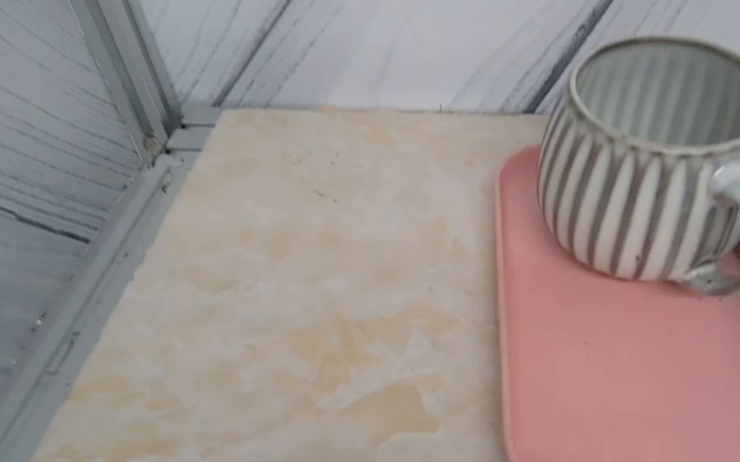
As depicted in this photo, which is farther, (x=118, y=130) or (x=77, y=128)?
(x=118, y=130)

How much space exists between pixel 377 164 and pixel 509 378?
0.171m

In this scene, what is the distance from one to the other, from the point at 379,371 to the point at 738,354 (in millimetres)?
156

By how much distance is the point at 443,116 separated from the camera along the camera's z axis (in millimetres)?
405

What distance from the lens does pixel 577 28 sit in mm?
382

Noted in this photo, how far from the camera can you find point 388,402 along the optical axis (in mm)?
241

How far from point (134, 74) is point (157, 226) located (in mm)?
121

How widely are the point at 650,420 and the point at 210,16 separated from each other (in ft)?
1.142

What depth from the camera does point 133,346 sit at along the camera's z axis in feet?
0.931

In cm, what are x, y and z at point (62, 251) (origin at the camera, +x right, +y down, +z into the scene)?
(-19.4, 1.6, 38.9)

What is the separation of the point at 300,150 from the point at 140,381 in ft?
0.585

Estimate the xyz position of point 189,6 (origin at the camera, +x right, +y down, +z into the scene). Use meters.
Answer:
(-0.113, -0.128, 0.412)

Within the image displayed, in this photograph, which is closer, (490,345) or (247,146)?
(490,345)

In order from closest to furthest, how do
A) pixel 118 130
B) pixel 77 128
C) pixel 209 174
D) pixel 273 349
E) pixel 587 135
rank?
pixel 587 135 → pixel 273 349 → pixel 209 174 → pixel 77 128 → pixel 118 130

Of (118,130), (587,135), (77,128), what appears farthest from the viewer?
(118,130)

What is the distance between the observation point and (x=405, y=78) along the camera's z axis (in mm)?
418

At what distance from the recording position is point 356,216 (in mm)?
337

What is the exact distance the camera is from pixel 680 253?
237 mm

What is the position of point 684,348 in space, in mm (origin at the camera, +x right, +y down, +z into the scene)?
(137, 48, 241)

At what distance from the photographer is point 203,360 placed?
10.66 inches

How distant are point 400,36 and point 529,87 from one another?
9.0 cm

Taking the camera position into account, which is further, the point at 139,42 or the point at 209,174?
the point at 139,42

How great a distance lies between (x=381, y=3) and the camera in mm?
393
